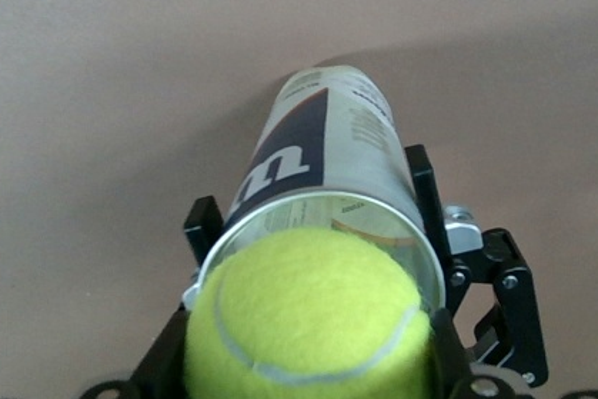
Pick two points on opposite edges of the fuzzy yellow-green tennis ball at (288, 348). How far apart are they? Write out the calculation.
Real size ≈ 5.8 cm
Edge pixels: (186, 348), (430, 348)
Size in the image = 430 - 186 = 244 px
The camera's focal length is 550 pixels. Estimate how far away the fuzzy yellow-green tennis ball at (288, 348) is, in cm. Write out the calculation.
Depth = focal length × real size / size in the image = 550 × 5.8 / 244 = 13.1 cm
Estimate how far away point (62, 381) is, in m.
0.446
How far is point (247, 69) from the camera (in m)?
0.357
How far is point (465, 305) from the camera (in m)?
0.411
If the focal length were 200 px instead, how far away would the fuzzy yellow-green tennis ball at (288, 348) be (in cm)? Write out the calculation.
Depth = focal length × real size / size in the image = 200 × 5.8 / 244 = 4.8 cm
